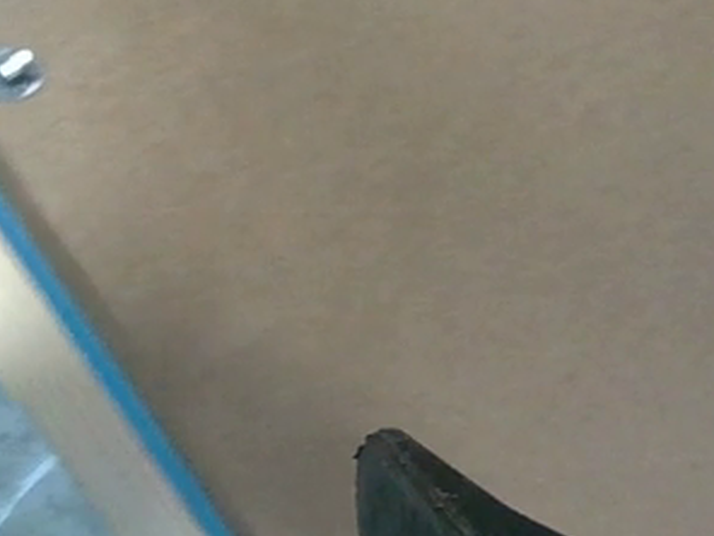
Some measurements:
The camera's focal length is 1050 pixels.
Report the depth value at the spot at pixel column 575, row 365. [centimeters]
~18.1 centimetres.
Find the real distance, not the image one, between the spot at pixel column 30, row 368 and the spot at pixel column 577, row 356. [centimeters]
~9.2 centimetres.
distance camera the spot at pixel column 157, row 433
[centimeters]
~17.8 centimetres.
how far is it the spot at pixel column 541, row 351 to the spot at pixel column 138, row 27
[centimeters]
~8.3 centimetres.
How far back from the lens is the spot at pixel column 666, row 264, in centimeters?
~17.6 centimetres.
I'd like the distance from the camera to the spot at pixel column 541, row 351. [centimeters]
~17.9 centimetres.
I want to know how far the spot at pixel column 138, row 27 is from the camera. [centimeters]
~15.4 centimetres.
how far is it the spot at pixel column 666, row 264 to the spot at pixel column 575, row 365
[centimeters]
~2.2 centimetres.
